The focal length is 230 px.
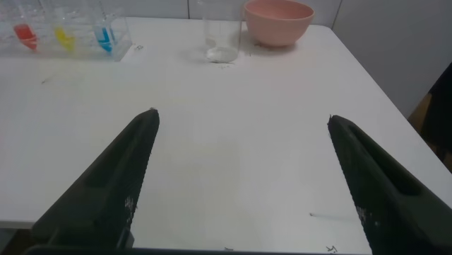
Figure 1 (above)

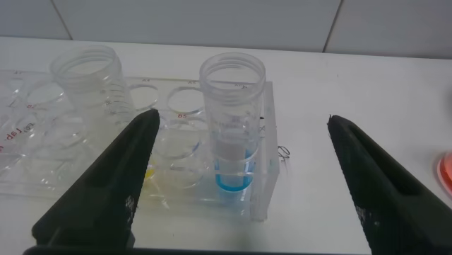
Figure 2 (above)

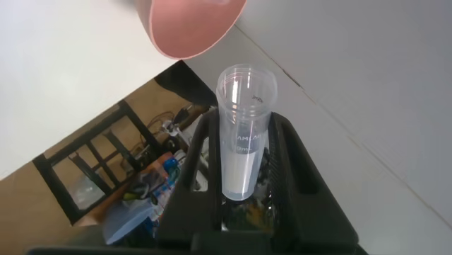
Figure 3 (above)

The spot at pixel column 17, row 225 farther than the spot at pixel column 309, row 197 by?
143.6 centimetres
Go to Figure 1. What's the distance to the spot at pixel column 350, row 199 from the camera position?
24.5 centimetres
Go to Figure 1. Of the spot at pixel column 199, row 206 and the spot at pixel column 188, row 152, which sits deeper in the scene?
The spot at pixel column 188, row 152
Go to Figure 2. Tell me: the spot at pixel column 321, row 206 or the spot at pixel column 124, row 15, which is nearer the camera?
The spot at pixel column 321, row 206
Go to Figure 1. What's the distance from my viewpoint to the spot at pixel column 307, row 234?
21.7 centimetres
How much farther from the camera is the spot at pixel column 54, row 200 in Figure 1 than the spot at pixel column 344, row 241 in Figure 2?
6.1 centimetres
